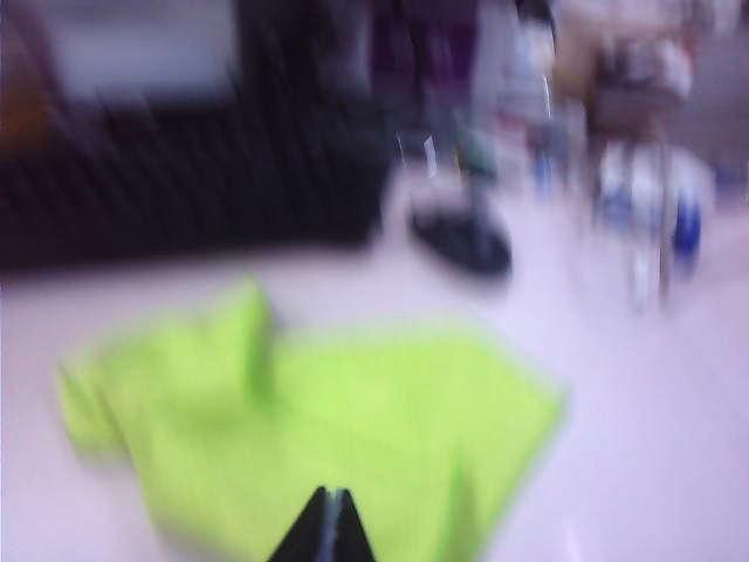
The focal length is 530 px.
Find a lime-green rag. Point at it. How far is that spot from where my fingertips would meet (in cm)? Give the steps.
Where the fingertips would meet: pixel (332, 495), depth ≈ 9.5 cm
Lime-green rag: pixel (235, 418), depth ≈ 26.5 cm
Forward = object depth - fingertip depth = 26.5 - 9.5 = 17.0 cm
Right of the fingertips ≈ -6.5 cm
Down from the fingertips ≈ 3.0 cm
Distance = √(forward² + right² + down²) = √(17.0² + (-6.5)² + 3.0²) = 18.4 cm
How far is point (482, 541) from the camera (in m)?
0.256
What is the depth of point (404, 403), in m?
0.309
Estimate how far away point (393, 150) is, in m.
0.609
